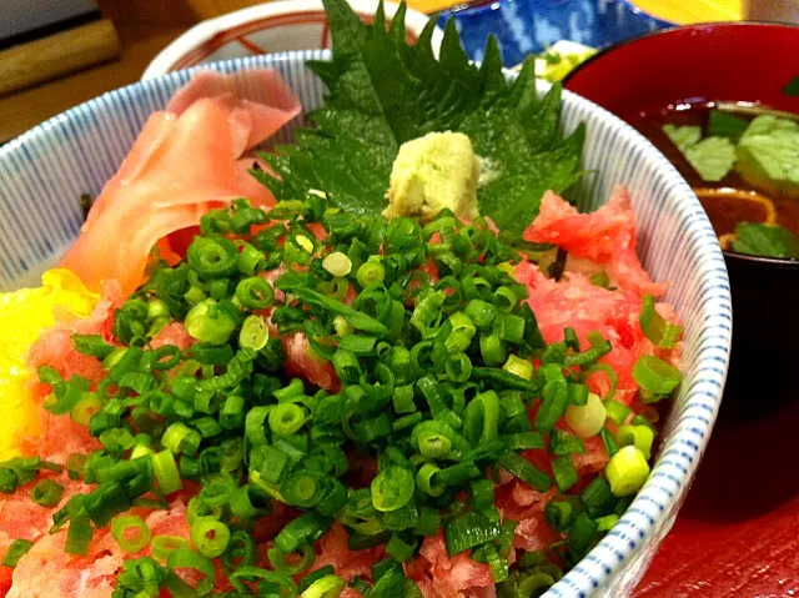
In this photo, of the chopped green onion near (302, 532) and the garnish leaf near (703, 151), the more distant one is the garnish leaf.
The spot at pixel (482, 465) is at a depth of two hundred twenty millimetres.
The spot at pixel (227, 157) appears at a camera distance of two hundred ninety-four millimetres.
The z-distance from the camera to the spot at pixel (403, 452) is two hundred twenty millimetres.
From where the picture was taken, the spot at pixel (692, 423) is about two hundred eighteen millimetres away.
